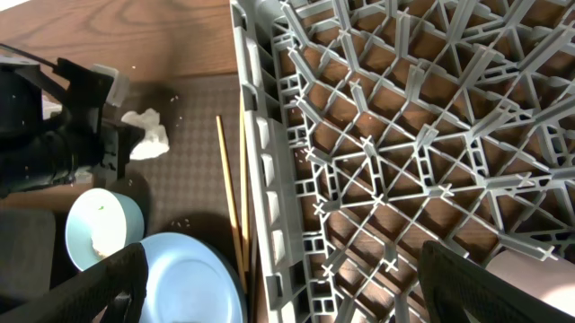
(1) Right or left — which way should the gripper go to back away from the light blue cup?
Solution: right
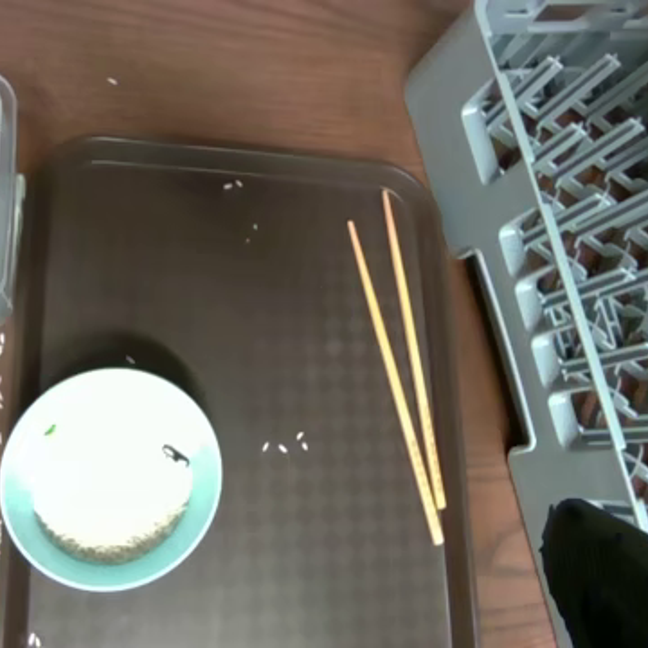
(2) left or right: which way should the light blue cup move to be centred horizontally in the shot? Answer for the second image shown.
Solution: right
